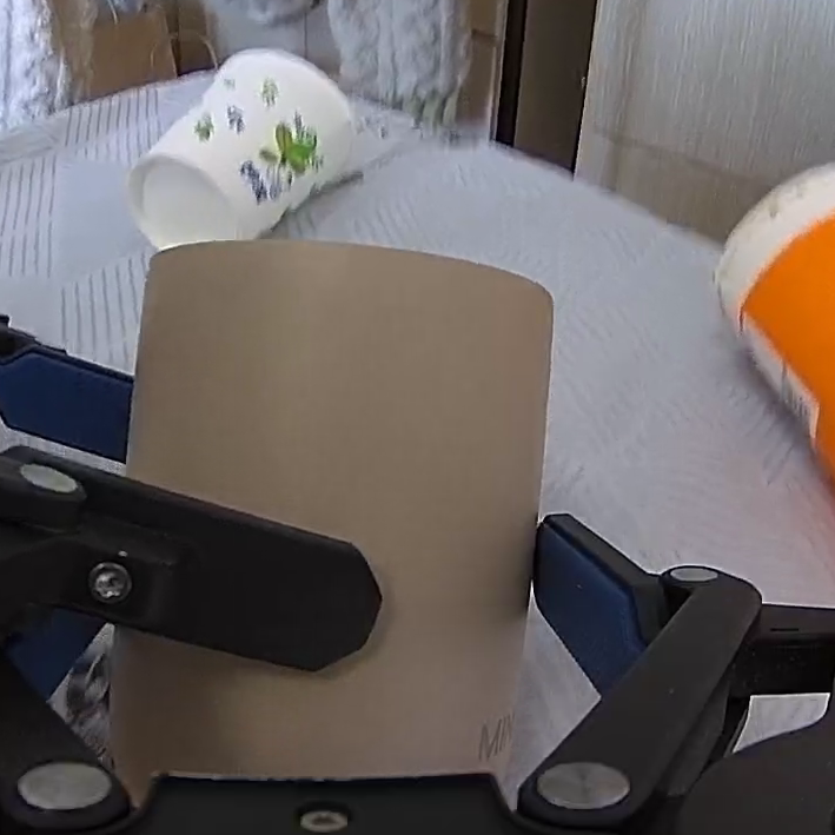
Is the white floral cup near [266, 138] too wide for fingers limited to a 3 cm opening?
yes

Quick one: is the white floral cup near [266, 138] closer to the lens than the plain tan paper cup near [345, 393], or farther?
farther

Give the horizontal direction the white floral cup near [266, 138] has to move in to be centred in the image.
right

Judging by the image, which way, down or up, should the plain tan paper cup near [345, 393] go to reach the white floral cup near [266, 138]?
up

